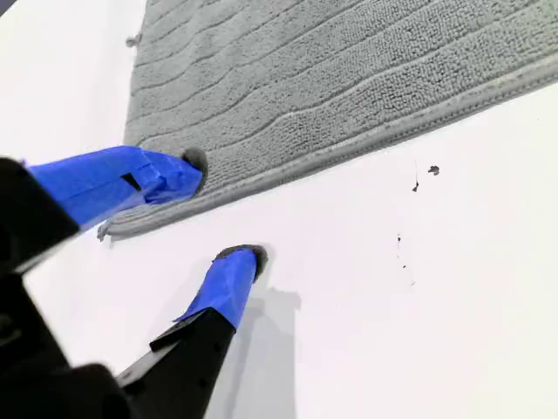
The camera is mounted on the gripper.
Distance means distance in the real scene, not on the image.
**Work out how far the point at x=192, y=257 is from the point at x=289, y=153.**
It's about 6.6 cm.

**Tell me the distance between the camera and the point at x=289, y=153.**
Its depth is about 16.7 cm.

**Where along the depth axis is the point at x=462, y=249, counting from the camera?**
The point at x=462, y=249 sits about 12.2 cm away.

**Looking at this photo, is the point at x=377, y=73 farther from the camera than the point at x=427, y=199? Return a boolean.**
true

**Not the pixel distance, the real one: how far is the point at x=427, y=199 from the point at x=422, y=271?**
Around 2.4 cm, point to point.

